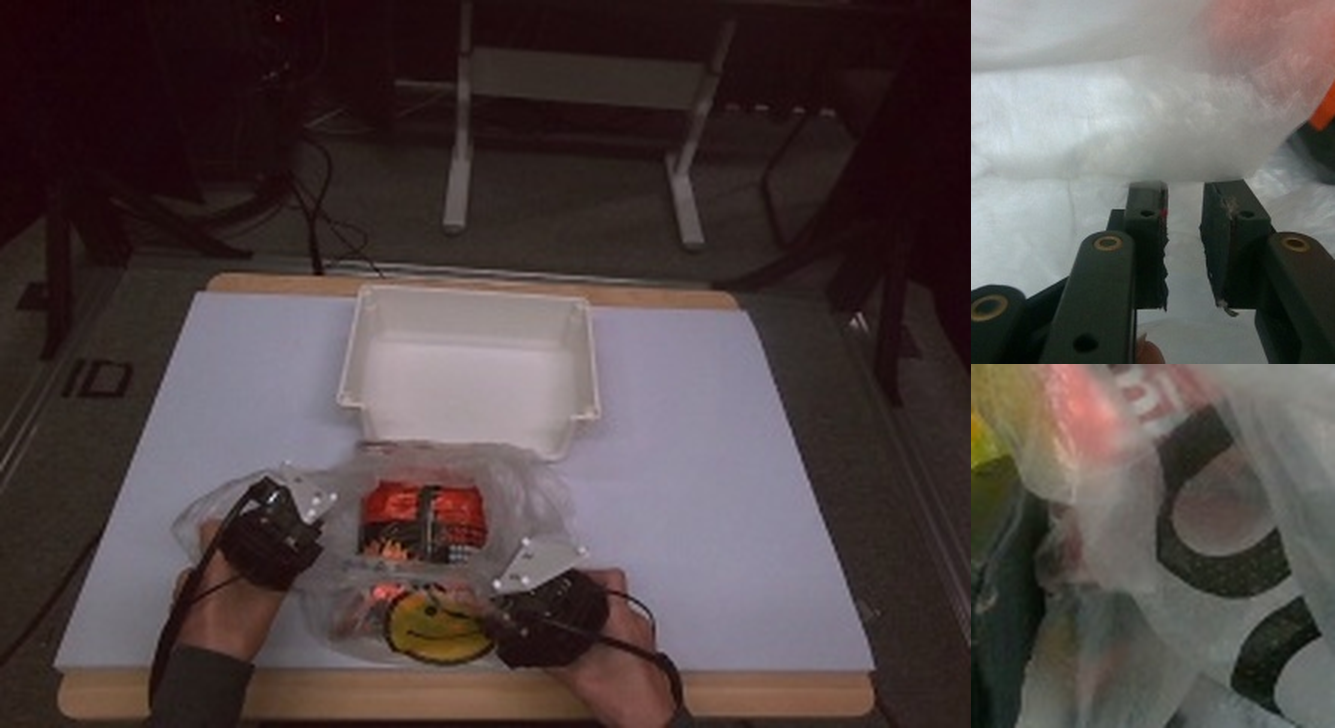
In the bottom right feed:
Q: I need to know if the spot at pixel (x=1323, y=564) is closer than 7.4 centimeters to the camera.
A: no
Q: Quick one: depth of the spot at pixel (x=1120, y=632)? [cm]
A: 10 centimeters
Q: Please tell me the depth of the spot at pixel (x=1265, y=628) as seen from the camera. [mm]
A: 98 millimeters
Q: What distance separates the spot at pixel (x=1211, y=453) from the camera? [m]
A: 0.09 meters
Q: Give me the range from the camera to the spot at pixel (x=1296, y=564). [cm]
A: 10 centimeters
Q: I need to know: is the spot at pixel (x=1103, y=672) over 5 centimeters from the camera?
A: yes
